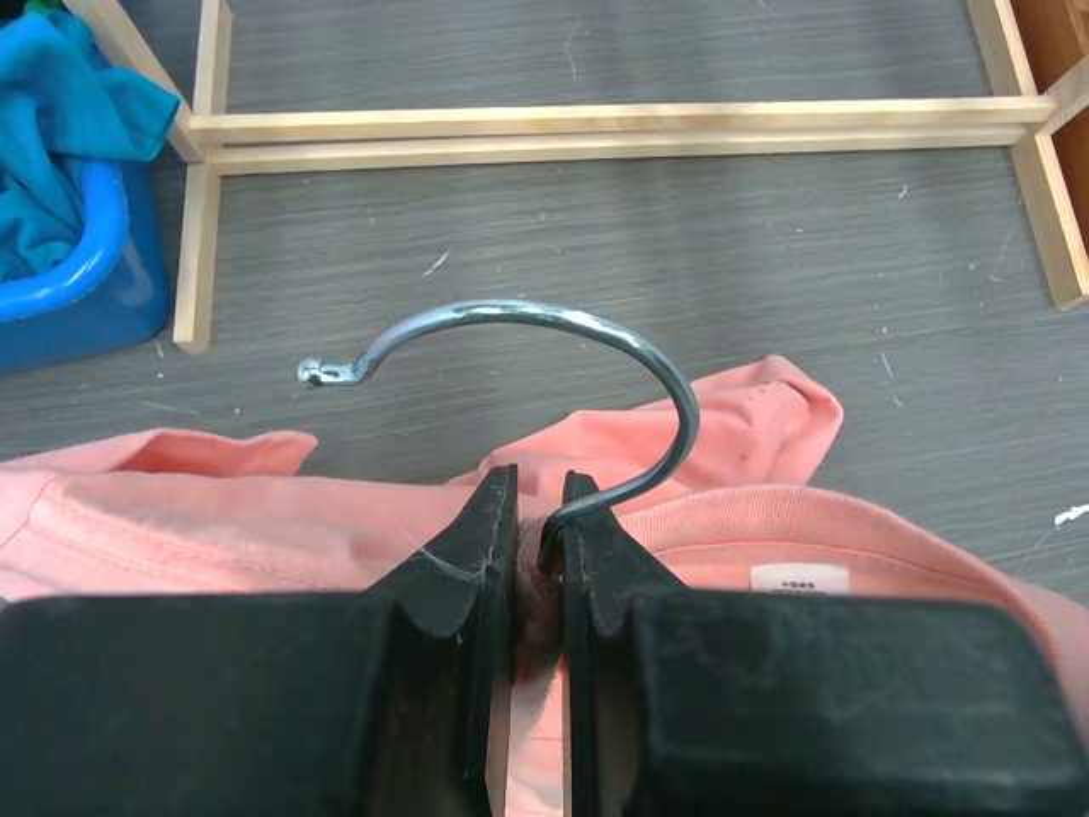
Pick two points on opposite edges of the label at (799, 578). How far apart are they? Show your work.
True size ≈ 2.4 cm
Endpoints: (751, 578), (849, 578)
Apparent size = 849 − 751 = 98 px
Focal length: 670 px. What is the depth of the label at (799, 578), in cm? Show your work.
Distance from the camera = focal length × true size / apparent size = 670 × 2.4 / 98 = 16.4 cm
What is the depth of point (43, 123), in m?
0.296
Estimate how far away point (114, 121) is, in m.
0.305
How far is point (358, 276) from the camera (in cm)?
44.7
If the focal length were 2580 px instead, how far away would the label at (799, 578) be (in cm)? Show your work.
Distance from the camera = focal length × true size / apparent size = 2580 × 2.4 / 98 = 63.2 cm
